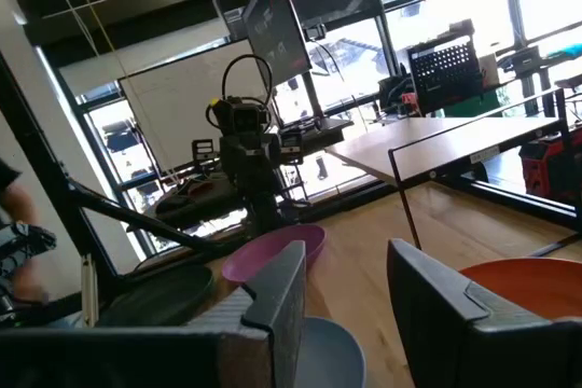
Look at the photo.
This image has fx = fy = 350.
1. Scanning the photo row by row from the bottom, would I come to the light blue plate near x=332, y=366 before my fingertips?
yes
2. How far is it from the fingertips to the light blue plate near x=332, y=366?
10.8 in
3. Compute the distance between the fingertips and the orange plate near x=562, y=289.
12.7 in
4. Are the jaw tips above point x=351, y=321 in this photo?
yes
